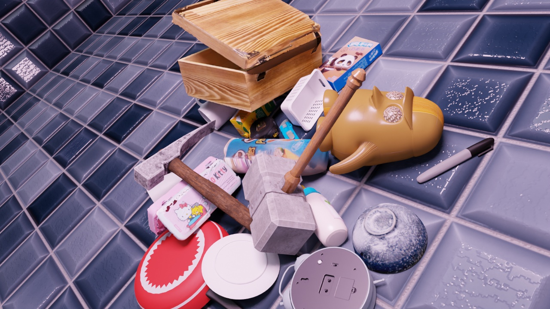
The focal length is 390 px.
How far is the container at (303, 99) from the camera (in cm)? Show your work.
Opposite edges: (324, 77), (291, 123)
True size across the view ≈ 12.8 cm
Apparent size = √((324 - 291)² + (123 - 77)²) = 57 px
Distance = focal length · true size / apparent size = 390 · 12.8 / 57 = 87.6 cm
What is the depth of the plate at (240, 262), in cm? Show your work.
Opposite edges: (201, 266), (280, 266)
True size across the view ≈ 13.5 cm
Apparent size = 280 - 201 = 79 px
Distance = focal length · true size / apparent size = 390 · 13.5 / 79 = 66.6 cm
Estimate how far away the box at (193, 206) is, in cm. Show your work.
Opposite edges: (155, 233), (229, 166)
True size across the view ≈ 20.2 cm
Apparent size = √((229 - 155)² + (233 - 166)²) = 100 px
Distance = focal length · true size / apparent size = 390 · 20.2 / 100 = 78.8 cm
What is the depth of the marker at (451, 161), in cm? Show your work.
Opposite edges: (416, 178), (494, 141)
True size across the view ≈ 14.3 cm
Apparent size = √((494 - 416)² + (178 - 141)²) = 86 px
Distance = focal length · true size / apparent size = 390 · 14.3 / 86 = 64.8 cm
